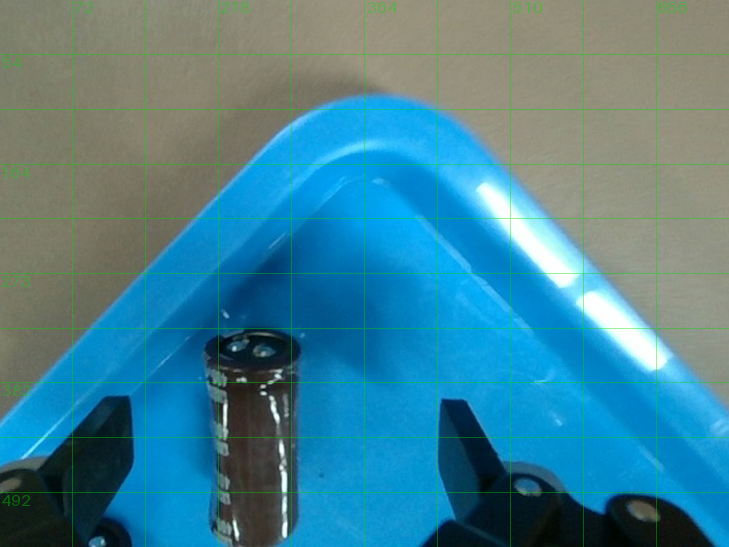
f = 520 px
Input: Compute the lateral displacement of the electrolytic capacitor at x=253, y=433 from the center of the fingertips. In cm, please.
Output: 0.8 cm left
